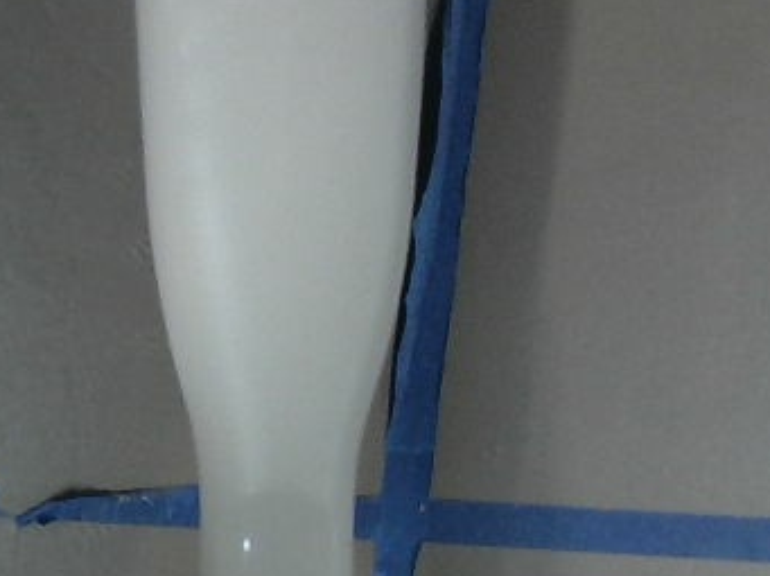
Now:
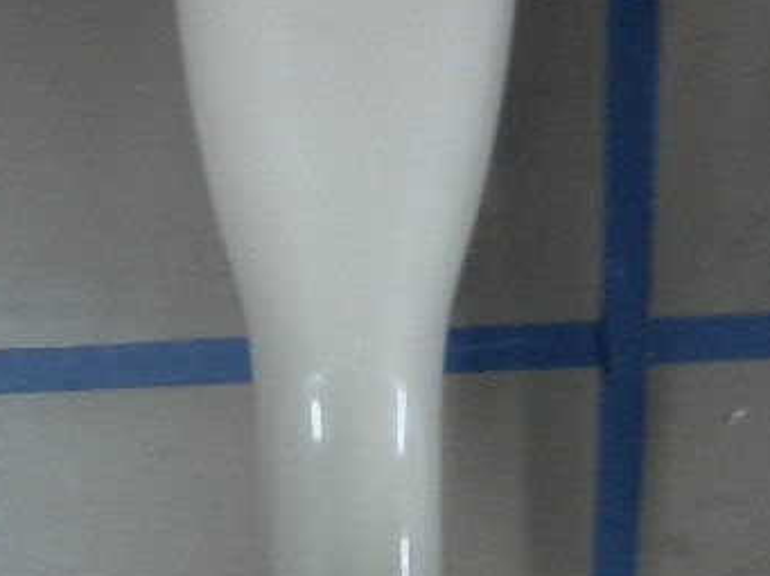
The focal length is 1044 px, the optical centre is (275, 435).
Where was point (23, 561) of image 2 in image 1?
out of view
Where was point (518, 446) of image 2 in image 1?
out of view
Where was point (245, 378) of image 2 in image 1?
out of view
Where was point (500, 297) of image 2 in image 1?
out of view
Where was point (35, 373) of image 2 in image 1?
out of view
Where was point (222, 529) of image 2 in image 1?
out of view
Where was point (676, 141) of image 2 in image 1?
out of view
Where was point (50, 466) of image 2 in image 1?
out of view
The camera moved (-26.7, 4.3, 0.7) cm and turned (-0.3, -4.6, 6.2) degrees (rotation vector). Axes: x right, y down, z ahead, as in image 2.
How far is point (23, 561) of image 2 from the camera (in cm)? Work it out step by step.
Match in image 1: out of view, so can't triangulate
Depth ~ 23.9 cm
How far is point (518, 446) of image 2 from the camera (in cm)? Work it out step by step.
Match in image 1: out of view, so can't triangulate
Depth ~ 22.6 cm
